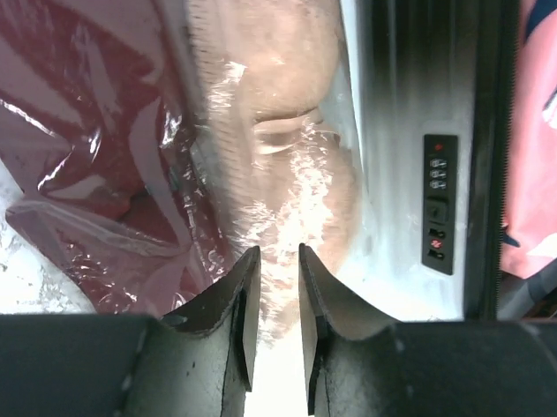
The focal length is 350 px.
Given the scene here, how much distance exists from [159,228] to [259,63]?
0.322ft

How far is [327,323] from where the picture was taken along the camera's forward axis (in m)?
0.07

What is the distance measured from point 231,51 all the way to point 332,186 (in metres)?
0.10

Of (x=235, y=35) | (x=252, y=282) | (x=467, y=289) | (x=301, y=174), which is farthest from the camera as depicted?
(x=467, y=289)

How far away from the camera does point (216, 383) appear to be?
0.07 metres

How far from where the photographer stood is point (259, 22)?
16.5cm

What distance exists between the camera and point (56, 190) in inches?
6.36

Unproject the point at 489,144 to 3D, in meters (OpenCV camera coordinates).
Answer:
(0.120, -0.037, 0.194)

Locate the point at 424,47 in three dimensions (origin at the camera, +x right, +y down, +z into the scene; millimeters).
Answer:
(92, -102, 216)

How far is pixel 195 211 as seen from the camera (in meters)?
0.19

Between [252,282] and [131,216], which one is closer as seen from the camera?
[252,282]

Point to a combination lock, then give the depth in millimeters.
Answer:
(440, 204), 233 millimeters

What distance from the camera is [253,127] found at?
0.18 metres

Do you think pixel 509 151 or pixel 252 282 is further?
pixel 509 151

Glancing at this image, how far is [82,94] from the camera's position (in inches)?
6.10

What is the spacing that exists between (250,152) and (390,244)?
0.17 meters

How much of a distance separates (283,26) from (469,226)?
16.3cm

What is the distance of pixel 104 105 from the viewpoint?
15.9 centimetres
